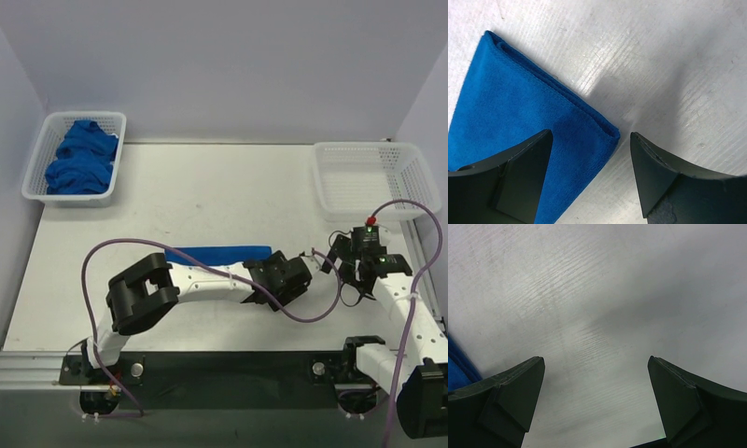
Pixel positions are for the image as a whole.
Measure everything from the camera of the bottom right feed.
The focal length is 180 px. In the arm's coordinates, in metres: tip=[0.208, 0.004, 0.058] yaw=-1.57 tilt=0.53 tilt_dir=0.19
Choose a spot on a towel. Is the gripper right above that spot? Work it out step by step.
Towel: pixel (456, 368)
Where the gripper would land: (599, 333)
Offset right in the image: about -0.181 m
Offset up in the image: about -0.052 m
Image right, in the arm's axes = (cos(yaw), sin(yaw)) = (cos(-1.57), sin(-1.57)) = (0.001, -1.000)
Image up, in the arm's axes = (-sin(yaw), cos(yaw)) = (1.000, 0.001)
Move = offset right * image right + offset up * image up = -0.181 * (0.001, -1.000) + (-0.052) * (1.000, 0.001) = (-0.052, 0.181) m
Target = tip + move = (0.208, 0.004) + (-0.052, 0.181) = (0.156, 0.185) m
Length of the move = sqrt((-0.052)^2 + 0.181^2) = 0.188 m
Lined up (within 0.02 m)? 0.188 >= 0.02, so no
